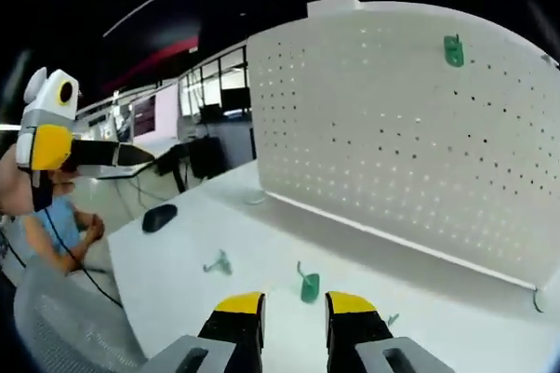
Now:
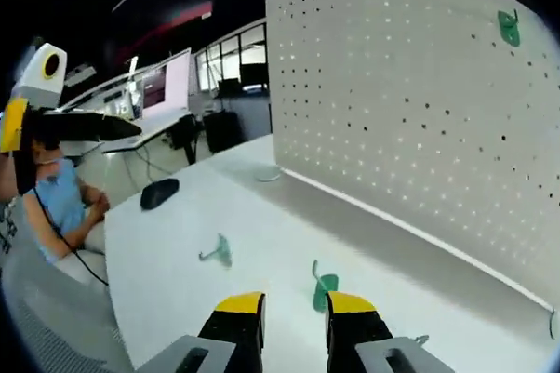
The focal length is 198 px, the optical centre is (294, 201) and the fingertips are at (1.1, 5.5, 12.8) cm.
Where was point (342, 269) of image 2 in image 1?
[325, 271]
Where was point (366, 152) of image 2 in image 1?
[336, 172]
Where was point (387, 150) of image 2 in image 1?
[353, 169]
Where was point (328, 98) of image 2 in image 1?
[303, 129]
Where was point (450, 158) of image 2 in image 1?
[406, 171]
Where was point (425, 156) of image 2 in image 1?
[385, 172]
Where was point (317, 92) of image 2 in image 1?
[294, 125]
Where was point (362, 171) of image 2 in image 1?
[333, 189]
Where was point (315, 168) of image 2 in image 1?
[295, 190]
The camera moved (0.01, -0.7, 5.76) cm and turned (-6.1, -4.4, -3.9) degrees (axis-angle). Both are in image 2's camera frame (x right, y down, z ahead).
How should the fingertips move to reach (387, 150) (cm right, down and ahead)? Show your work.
In image 1: (353, 169)
Lens distortion: too large to triangulate
Depth ≈ 23.3 cm
Right of the camera ≈ 12.2 cm
Down from the camera ≈ -6.8 cm
Offset = (right, down, depth) - fingertips = (12.2, -6.8, 23.3) - (1.1, 5.5, 12.8) = (11.1, -12.3, 10.5) cm
Between the fingers? no
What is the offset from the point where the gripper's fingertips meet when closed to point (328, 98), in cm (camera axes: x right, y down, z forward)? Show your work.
In image 1: (303, 129)
Lens distortion: too large to triangulate
Depth ≈ 25.4 cm
Right of the camera ≈ 4.9 cm
Down from the camera ≈ -15.0 cm
Offset = (right, down, depth) - fingertips = (4.9, -15.0, 25.4) - (1.1, 5.5, 12.8) = (3.8, -20.5, 12.6) cm
Between the fingers? no
